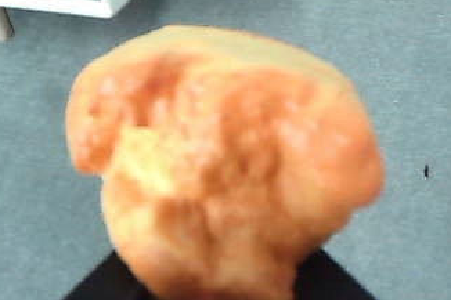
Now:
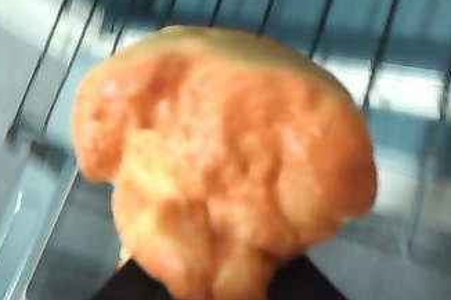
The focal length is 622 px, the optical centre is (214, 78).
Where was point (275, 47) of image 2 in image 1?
moved
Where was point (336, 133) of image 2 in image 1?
moved
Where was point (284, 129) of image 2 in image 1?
moved
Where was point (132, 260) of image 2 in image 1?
on the gripper
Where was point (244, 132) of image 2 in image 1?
moved
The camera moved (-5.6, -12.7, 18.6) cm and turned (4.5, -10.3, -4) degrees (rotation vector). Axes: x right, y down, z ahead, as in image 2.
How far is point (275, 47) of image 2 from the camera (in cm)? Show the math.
Same point in image 1: it moved, so can't triangulate
Estimated depth: about 10.3 cm
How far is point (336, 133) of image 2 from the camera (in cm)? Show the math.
Same point in image 1: it moved, so can't triangulate
Estimated depth: about 8.8 cm
